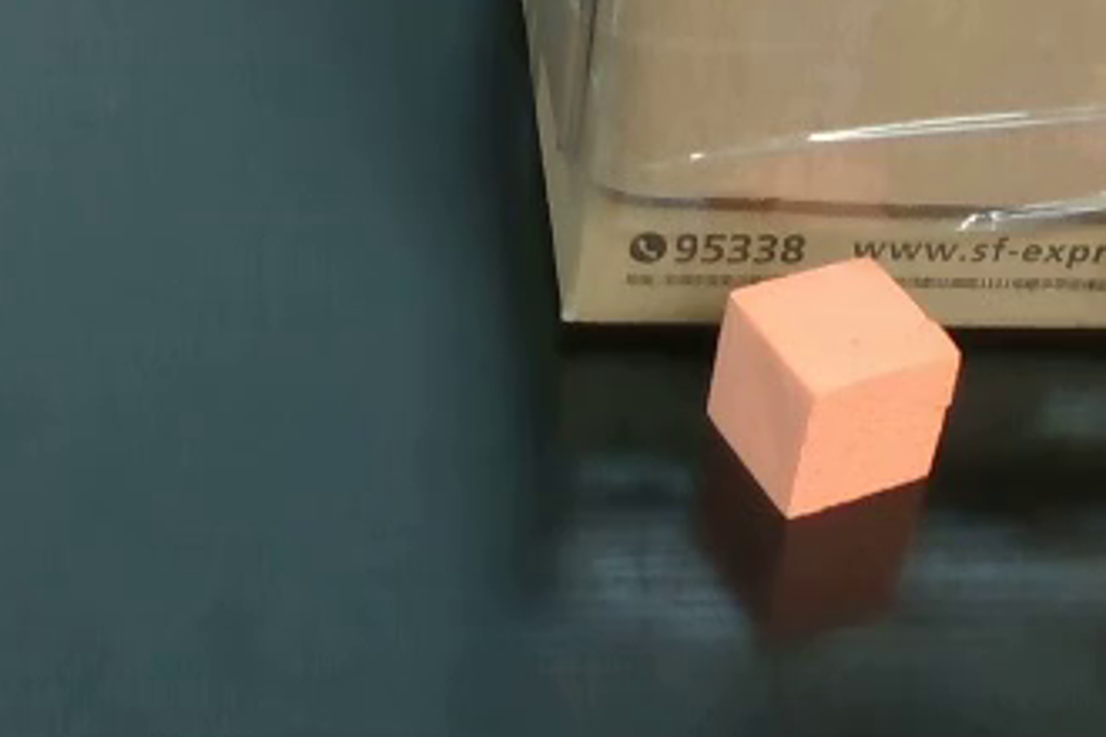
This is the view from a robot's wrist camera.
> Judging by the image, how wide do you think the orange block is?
5.5 cm
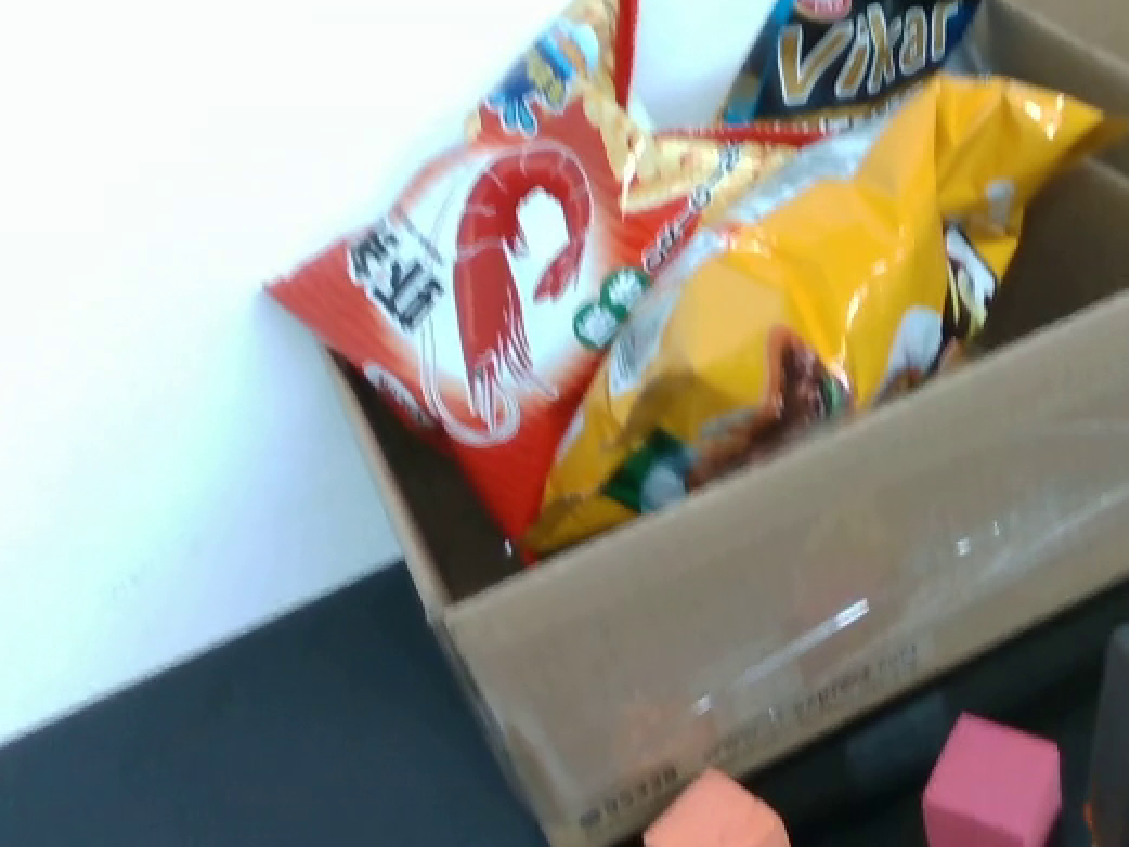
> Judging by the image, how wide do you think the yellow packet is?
8.0 cm
